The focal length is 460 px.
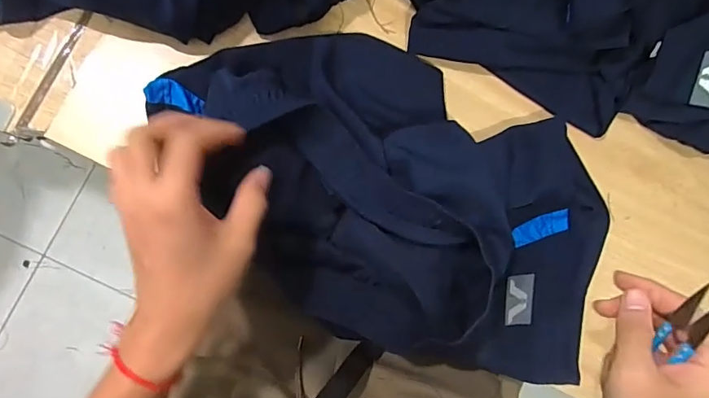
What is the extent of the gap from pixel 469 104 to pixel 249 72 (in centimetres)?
23.4

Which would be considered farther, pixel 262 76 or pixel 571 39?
pixel 571 39

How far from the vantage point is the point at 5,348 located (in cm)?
120.7

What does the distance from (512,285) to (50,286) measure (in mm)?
1258

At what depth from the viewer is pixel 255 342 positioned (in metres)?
0.485

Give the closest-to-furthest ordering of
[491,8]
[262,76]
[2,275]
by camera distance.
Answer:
1. [262,76]
2. [491,8]
3. [2,275]

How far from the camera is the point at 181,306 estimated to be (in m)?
0.301

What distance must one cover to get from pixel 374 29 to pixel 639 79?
0.287 m

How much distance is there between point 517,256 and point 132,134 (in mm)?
385

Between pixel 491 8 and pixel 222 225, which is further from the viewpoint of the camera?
pixel 491 8

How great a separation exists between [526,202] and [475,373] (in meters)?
0.207

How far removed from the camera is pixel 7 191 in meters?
1.213

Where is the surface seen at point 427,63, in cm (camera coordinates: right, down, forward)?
(7.8, -14.3, 49.3)

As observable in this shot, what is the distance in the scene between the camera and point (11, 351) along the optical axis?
1213 mm

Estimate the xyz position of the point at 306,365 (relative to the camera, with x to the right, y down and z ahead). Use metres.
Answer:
(-0.051, 0.177, 0.479)

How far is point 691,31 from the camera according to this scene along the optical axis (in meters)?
0.465

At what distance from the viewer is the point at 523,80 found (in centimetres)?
50.7

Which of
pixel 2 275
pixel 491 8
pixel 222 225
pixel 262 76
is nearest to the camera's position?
pixel 222 225

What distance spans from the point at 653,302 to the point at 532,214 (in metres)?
0.167

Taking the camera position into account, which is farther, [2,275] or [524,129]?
[2,275]

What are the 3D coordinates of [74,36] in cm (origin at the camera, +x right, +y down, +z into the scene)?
(-27.6, -16.0, 46.2)

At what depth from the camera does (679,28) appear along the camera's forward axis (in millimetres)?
467

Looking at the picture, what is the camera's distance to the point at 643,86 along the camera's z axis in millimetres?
490
